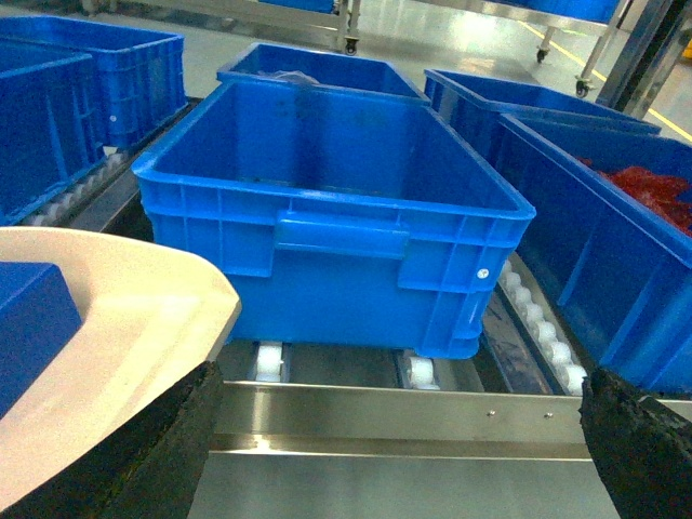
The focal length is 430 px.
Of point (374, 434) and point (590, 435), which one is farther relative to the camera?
point (374, 434)

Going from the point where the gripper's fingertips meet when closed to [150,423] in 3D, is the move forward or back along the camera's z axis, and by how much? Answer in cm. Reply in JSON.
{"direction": "back", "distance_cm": 2.5}

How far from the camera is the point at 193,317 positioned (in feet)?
0.896

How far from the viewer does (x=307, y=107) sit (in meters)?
0.700

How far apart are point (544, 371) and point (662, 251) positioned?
155 mm

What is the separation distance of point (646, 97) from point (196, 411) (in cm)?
129.0

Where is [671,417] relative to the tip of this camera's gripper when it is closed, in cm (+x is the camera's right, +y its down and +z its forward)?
(5.3, 0.6, -1.8)

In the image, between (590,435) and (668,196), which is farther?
(668,196)

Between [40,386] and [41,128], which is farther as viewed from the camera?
[41,128]

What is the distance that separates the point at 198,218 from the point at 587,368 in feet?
1.395

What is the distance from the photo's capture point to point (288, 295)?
0.377m

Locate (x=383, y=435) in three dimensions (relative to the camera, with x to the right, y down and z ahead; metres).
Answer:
(0.027, 0.148, 0.383)

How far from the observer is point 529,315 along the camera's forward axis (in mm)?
510

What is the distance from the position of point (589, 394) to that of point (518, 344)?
36.2 cm

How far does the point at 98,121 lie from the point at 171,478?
82.0 centimetres

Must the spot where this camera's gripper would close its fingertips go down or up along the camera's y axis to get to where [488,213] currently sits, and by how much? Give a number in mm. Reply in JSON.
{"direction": "up", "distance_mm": 67}

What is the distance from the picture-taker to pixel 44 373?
0.275 meters

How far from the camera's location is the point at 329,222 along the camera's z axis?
0.328 m

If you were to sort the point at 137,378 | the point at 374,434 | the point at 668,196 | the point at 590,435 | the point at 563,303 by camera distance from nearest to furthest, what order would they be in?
1. the point at 590,435
2. the point at 137,378
3. the point at 374,434
4. the point at 563,303
5. the point at 668,196

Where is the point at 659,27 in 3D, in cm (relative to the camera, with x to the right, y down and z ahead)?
(74.9, -59.0, 105.3)

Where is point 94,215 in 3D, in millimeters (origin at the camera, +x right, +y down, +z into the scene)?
(-343, -70, 572)

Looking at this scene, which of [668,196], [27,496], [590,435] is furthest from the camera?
[668,196]

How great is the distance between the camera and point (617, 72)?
1077mm

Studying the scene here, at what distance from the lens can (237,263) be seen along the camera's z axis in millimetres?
356

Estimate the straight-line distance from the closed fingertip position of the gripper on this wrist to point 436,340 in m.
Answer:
0.329

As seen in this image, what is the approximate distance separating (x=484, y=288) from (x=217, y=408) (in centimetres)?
32.6

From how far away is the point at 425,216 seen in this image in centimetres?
34.0
